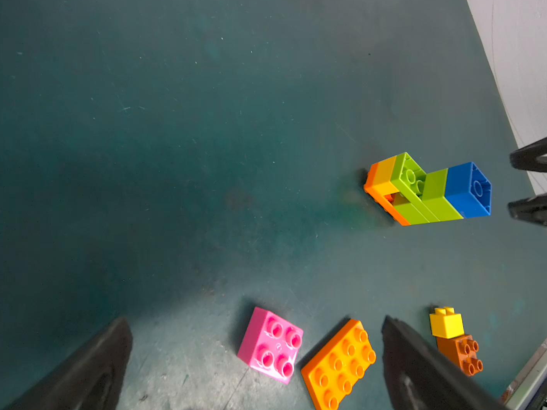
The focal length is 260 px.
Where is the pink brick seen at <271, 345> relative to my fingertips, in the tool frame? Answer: right: 0.008 metres / down: 0.067 metres / forward: 0.041 metres
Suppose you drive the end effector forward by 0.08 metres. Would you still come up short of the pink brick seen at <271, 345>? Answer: no
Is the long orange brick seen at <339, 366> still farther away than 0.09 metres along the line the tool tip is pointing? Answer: no
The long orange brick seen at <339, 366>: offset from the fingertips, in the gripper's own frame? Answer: right: 0.059 metres / down: 0.107 metres / forward: 0.052 metres
